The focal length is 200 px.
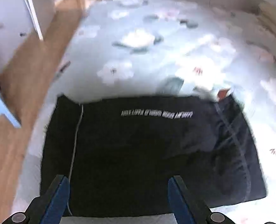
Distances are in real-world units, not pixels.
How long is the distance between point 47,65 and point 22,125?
722 millimetres

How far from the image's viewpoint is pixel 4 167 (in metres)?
1.02

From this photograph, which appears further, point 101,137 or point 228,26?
point 228,26

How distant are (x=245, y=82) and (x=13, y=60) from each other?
2.10m

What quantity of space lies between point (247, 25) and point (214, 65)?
74.7cm

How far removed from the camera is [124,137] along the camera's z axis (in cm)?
42.0

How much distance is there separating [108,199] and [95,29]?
84.2 cm

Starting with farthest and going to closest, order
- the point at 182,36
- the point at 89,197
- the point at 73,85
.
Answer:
the point at 182,36
the point at 73,85
the point at 89,197

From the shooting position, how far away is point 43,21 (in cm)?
212.3

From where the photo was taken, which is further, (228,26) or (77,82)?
(228,26)

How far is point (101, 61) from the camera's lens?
737 mm

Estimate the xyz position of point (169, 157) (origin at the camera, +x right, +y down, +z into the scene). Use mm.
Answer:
(67, 95, 406)

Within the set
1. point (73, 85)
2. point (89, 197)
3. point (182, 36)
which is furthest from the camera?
point (182, 36)

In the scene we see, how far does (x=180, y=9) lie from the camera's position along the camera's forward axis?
1193 millimetres

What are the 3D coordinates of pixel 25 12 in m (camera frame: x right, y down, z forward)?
(-1.296, -1.220, 1.847)

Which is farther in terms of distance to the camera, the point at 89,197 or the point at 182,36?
the point at 182,36

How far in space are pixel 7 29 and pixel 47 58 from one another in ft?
1.94

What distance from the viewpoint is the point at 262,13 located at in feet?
3.99

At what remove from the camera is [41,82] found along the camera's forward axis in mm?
1548

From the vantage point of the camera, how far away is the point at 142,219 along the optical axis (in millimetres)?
382

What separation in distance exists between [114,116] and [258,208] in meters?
0.44

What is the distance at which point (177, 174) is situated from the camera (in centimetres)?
38.6

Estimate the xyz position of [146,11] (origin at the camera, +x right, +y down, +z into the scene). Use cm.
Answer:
(6.6, -62.7, 111.3)
